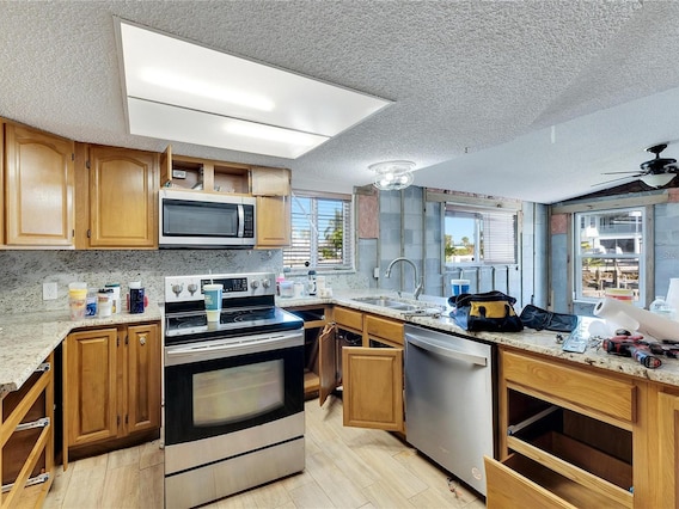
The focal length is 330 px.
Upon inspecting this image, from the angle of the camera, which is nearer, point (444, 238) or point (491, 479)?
point (491, 479)

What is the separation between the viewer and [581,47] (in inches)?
51.0

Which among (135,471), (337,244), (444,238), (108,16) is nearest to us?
(108,16)

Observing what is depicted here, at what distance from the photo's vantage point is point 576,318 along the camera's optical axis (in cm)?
188

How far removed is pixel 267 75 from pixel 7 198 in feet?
5.47

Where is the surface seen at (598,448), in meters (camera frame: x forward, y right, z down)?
(1.66, 1.23, 0.93)

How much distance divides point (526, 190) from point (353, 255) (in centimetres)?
284

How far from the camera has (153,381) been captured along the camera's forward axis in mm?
2128

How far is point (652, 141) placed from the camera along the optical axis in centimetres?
322

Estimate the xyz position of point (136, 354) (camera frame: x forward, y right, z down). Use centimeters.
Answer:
(207, -130, 64)

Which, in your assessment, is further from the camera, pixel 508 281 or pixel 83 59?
pixel 508 281

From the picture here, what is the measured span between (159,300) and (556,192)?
212 inches

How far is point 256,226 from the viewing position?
277cm

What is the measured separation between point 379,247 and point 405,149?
153 cm

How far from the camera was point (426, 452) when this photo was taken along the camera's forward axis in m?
2.03

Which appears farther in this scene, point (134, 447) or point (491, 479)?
point (134, 447)

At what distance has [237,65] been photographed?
4.23 feet

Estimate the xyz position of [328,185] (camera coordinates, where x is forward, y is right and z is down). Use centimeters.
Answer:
(348, -13, -72)

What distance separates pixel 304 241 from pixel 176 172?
4.46 ft

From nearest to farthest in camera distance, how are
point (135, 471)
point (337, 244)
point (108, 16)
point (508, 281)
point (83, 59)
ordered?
1. point (108, 16)
2. point (83, 59)
3. point (135, 471)
4. point (337, 244)
5. point (508, 281)

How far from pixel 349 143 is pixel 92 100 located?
147cm

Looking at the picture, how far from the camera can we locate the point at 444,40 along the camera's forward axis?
3.98ft

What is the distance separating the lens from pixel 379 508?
1.67 meters
